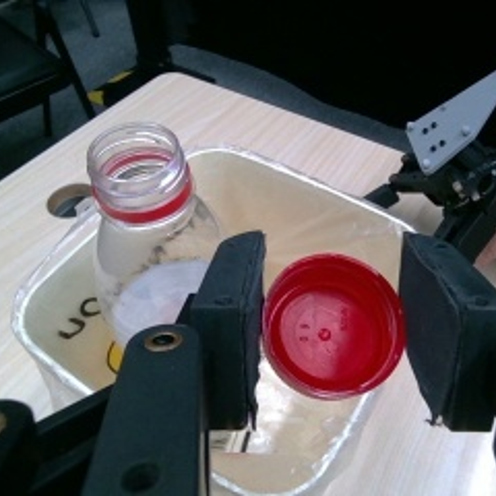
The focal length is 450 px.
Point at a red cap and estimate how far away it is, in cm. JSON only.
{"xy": [333, 321], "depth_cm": 10.4}
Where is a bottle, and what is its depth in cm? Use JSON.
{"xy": [160, 234], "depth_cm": 15.4}
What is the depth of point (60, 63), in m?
1.013
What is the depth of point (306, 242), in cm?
29.1
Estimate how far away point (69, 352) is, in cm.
23.9
